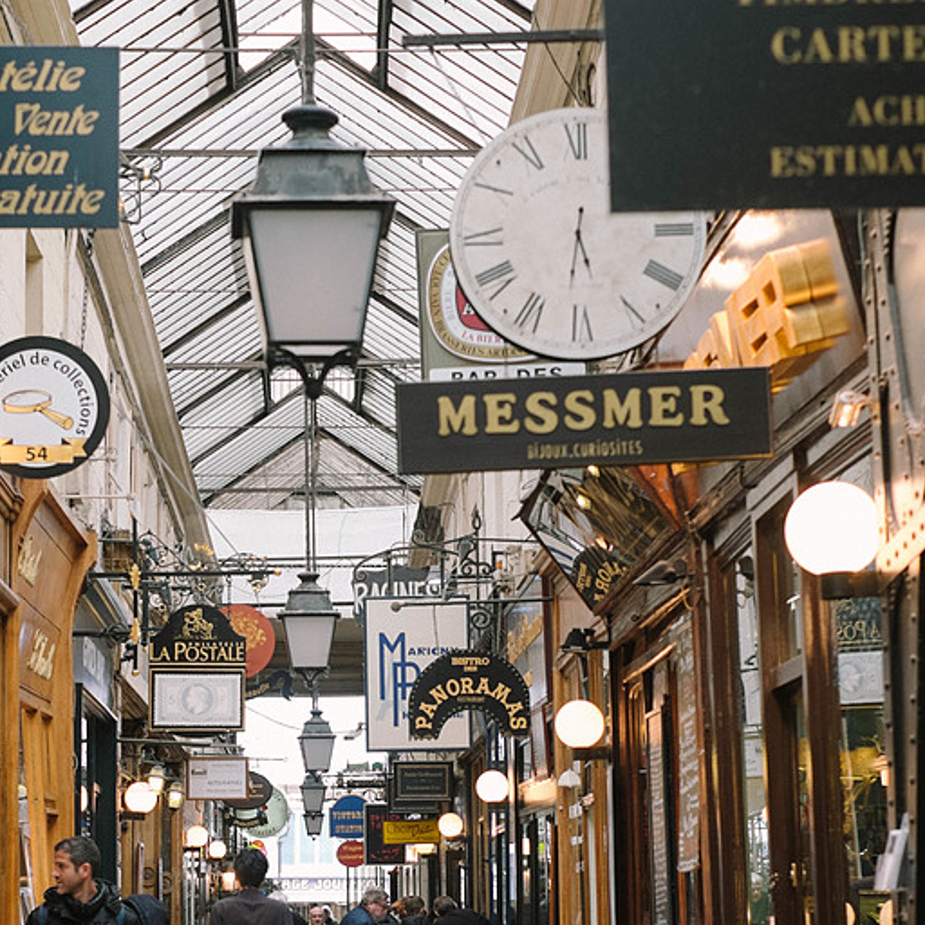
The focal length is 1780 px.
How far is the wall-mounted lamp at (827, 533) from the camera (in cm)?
529.3
